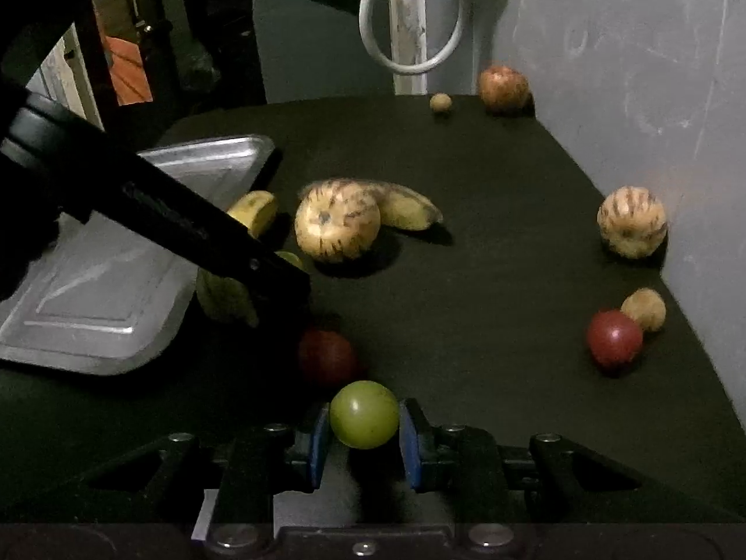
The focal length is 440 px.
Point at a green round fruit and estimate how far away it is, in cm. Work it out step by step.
Position in the image: (363, 413)
Edges: (364, 380), (364, 450)
Size in pixels = 450 - 380 = 70 px
Physical size ≈ 2.4 cm
Depth = focal length · physical size / size in pixels = 440 · 2.4 / 70 = 15.1 cm
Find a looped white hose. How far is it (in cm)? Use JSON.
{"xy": [412, 20], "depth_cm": 69.7}
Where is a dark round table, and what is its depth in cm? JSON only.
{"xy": [476, 311], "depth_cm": 25.4}
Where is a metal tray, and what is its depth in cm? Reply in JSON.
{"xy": [86, 311], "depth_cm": 27.9}
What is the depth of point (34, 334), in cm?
26.5
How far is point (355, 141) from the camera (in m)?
0.442
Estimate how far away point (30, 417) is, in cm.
21.0
